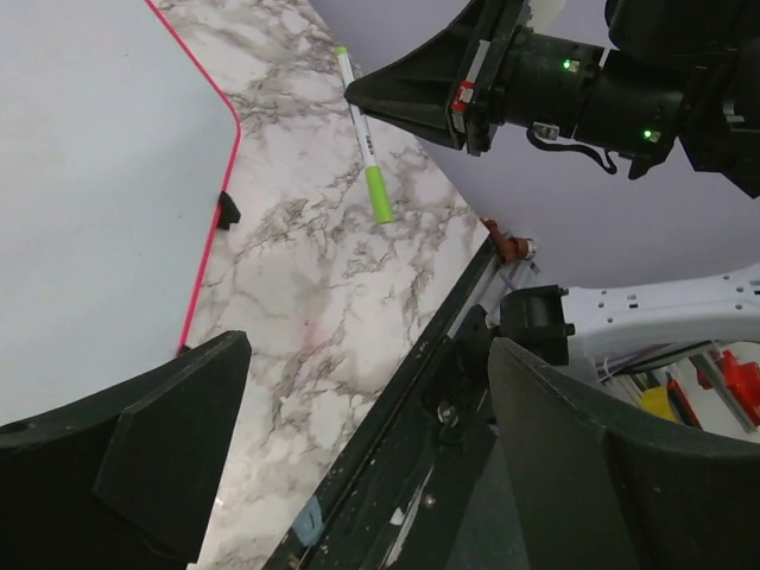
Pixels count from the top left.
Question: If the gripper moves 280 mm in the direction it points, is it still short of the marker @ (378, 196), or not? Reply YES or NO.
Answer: NO

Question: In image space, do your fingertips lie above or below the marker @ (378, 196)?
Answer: below

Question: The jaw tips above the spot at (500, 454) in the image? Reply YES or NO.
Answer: YES

